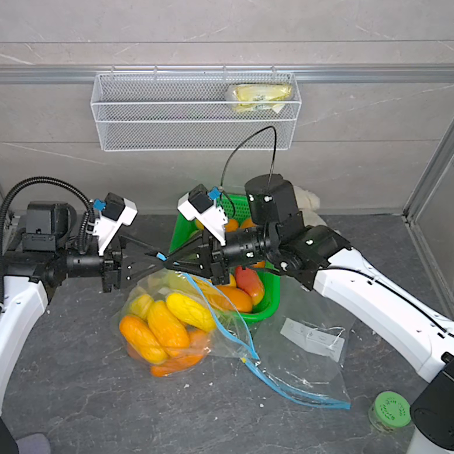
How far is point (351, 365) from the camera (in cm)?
93.8
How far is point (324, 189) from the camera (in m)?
1.174
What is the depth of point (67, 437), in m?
0.847
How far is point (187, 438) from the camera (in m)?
0.843
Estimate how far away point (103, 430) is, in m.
0.850
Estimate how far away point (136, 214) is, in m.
0.651
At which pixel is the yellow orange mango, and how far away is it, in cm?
(138, 334), 83.5 cm
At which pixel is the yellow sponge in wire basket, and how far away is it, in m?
(246, 96), 0.869 m
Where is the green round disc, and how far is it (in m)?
(396, 408), 0.832 m
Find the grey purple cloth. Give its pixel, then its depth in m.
(36, 448), 0.804 m
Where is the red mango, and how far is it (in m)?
(248, 281), 1.022 m
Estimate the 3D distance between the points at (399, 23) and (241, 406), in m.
0.847
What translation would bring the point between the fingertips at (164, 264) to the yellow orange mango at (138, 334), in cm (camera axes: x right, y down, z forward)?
-5.9, 14.2, 13.8
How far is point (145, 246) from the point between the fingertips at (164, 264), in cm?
5.6
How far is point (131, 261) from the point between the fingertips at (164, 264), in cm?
6.0
